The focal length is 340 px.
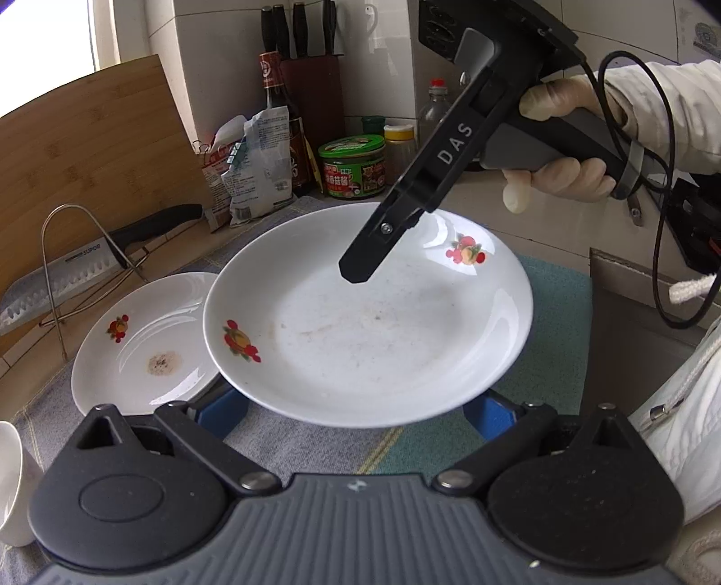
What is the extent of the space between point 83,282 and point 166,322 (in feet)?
0.409

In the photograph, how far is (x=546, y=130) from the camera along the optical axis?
15.0cm

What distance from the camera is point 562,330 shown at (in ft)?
0.808

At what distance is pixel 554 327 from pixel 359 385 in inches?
7.68

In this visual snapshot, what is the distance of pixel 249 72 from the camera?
0.459 metres

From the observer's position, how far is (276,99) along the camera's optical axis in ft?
1.393

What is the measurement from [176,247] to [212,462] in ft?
1.477

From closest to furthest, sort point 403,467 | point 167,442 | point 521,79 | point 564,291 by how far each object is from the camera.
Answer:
point 167,442, point 521,79, point 403,467, point 564,291

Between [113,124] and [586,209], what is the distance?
0.678m

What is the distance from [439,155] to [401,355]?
9.5 cm

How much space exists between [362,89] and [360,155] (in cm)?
17.8

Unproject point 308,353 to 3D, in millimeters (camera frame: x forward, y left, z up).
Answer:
(163, 23, -25)

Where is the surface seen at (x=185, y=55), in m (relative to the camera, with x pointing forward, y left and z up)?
(0.356, 0.260, 0.377)

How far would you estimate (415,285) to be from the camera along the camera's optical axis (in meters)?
0.195

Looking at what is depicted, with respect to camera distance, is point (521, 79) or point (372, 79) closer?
point (521, 79)

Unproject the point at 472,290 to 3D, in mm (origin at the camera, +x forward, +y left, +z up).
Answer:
(173, -63, 6)

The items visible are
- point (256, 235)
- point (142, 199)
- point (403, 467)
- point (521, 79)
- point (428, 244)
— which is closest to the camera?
point (521, 79)

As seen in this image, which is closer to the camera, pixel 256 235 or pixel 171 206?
pixel 171 206

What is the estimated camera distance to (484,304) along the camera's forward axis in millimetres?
165

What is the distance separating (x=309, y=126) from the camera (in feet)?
1.601

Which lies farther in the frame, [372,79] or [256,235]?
[372,79]

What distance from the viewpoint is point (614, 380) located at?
0.966ft

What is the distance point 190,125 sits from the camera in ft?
1.415
